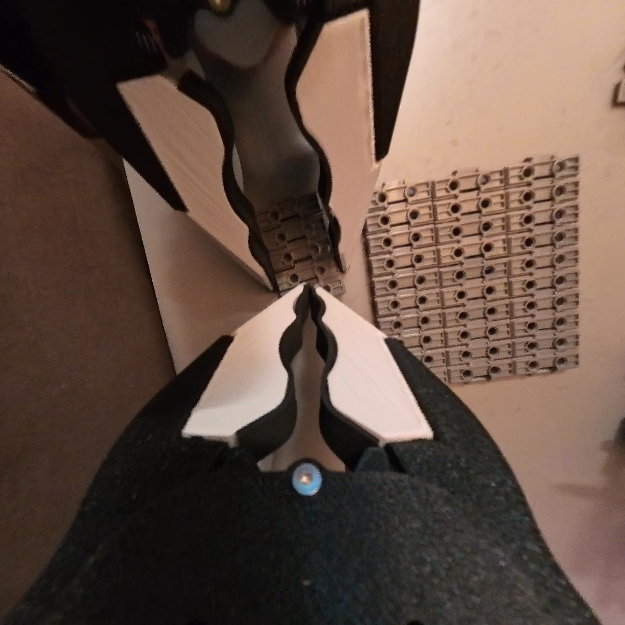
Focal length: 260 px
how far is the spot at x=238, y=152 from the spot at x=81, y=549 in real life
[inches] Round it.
Roughly 7 in.
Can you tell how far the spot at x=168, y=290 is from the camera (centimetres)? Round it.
About 16 cm.
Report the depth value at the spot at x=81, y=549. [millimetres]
Looks like 46 mm.
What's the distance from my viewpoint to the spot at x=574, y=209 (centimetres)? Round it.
The camera is 14 cm from the spot at x=574, y=209.
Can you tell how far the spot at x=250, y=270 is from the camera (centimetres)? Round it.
Roughly 14 cm.
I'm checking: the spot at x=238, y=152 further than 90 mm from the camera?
yes
